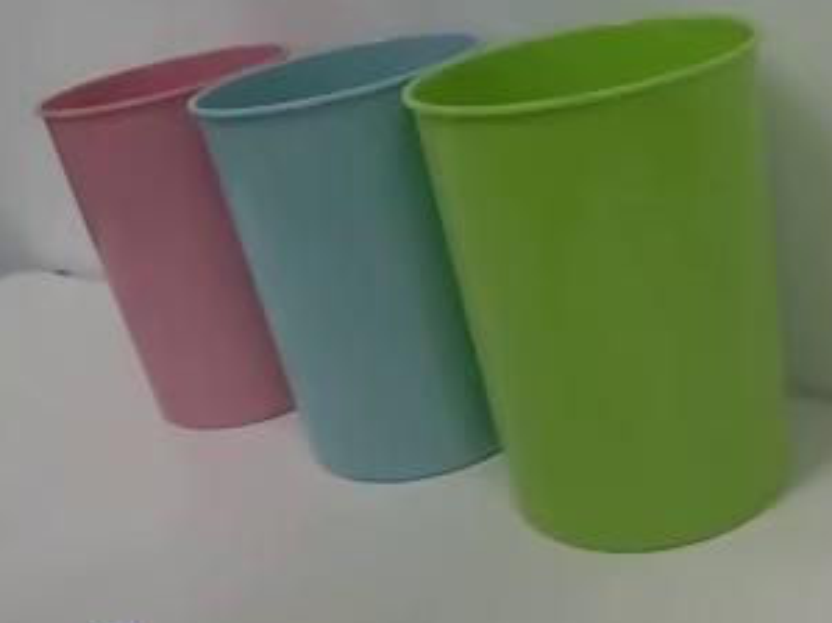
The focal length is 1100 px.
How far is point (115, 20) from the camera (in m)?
0.876
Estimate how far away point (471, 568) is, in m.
0.538
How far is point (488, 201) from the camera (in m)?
0.464
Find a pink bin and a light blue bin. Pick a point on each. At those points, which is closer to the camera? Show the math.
Pink bin: pixel (134, 159), depth ≈ 64.4 cm
Light blue bin: pixel (329, 193), depth ≈ 55.0 cm
Compare the depths: 55.0 < 64.4
Closer to the camera: light blue bin
